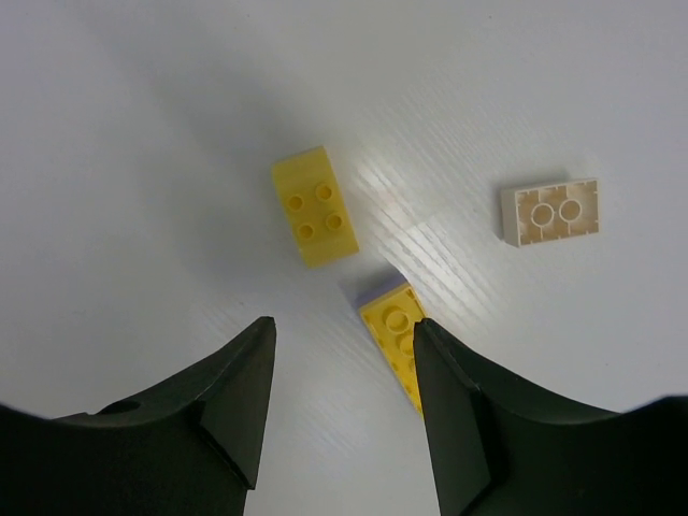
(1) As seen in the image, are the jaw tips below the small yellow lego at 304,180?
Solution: yes
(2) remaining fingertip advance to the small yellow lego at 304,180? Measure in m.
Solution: 0.099 m
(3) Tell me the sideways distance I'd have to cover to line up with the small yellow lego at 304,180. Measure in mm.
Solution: left by 21 mm
